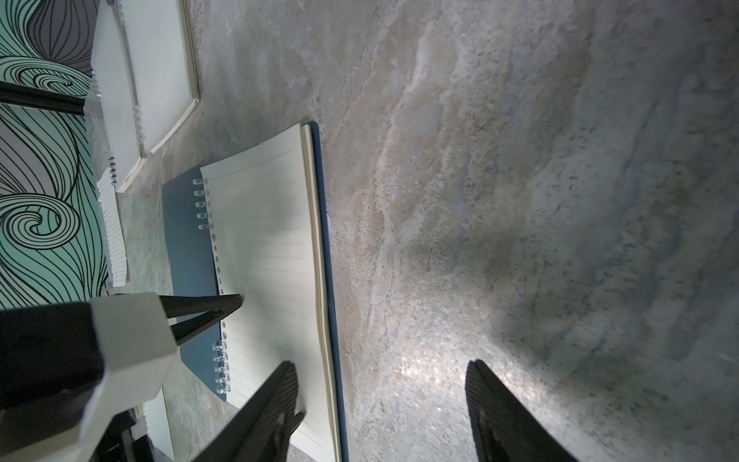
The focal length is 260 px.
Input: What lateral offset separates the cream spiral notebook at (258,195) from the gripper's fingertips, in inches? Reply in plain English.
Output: Compared with the fingertips, the cream spiral notebook at (258,195) sits off to the side by 4 inches left.
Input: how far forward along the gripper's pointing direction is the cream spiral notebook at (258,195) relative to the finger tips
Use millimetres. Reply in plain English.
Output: The axial distance from the jaws to the cream spiral notebook at (258,195) is 130 millimetres.
